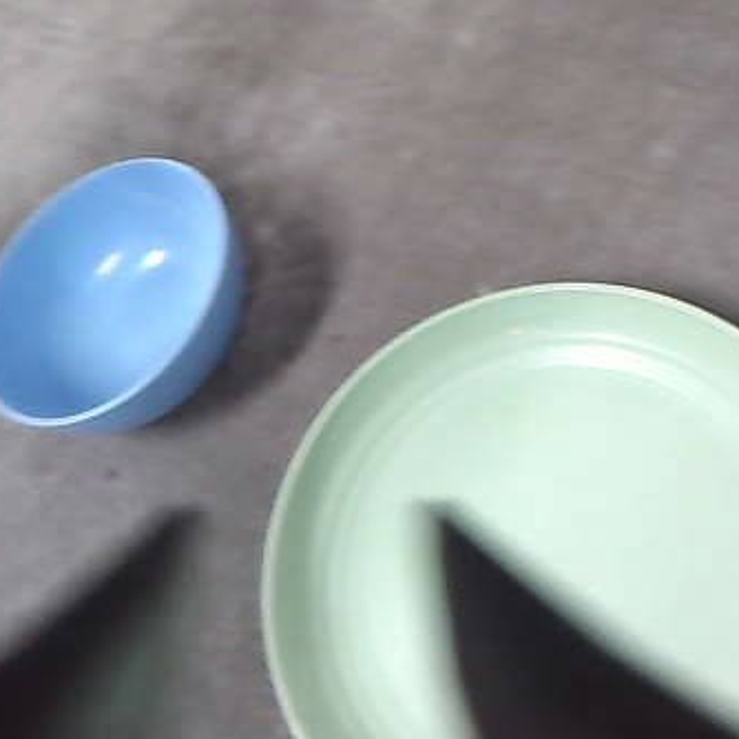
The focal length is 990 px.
(1) Must the green plate located at (629,448) go left or right to be in the horizontal centre of the picture?
Solution: left
(2) State which side of the image the blue bowl located at (107,308) should be moved toward to align with the gripper.
Solution: right
(3) Does a 15 centimeters forward stroke of the gripper carry the fingertips past the green plate located at (629,448)? (yes/no)
Solution: no
(4) Assess: does a 20 centimeters forward motion of the gripper leave the fingertips short of the blue bowl located at (107,308)? (yes/no)
Solution: yes
